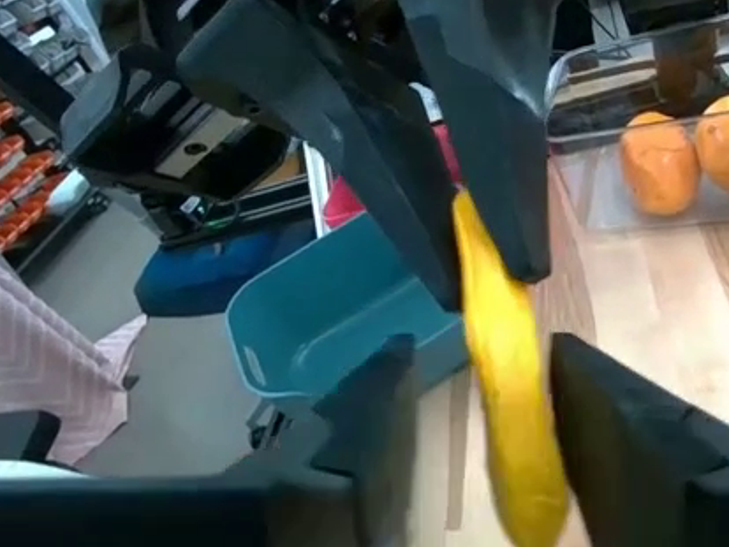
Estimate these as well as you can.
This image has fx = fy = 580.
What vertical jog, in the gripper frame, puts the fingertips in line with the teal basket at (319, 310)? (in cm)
Down: 15.3 cm.

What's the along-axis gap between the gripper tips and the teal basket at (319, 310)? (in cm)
35.1 cm.

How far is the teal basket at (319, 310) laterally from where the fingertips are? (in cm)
Left: 10.5 cm.

